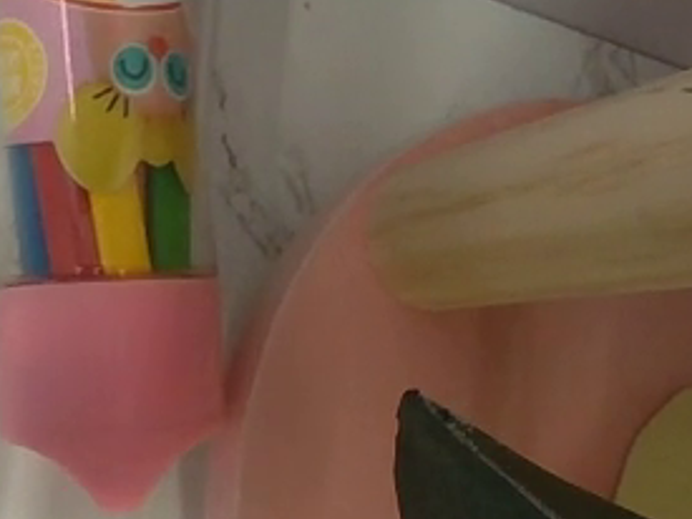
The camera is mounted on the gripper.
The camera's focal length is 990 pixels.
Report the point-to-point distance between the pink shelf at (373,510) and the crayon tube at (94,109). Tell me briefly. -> Best guess: 0.09 meters.
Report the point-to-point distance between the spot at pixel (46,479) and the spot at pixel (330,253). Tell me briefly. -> Best guess: 0.07 meters.
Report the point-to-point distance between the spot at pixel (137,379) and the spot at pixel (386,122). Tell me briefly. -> Best guess: 0.11 meters.
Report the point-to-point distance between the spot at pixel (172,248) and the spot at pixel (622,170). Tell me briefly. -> Best guess: 0.07 meters.
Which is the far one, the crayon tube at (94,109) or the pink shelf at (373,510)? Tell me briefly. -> My answer is the pink shelf.
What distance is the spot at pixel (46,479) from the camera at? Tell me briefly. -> Looks like 0.19 meters.
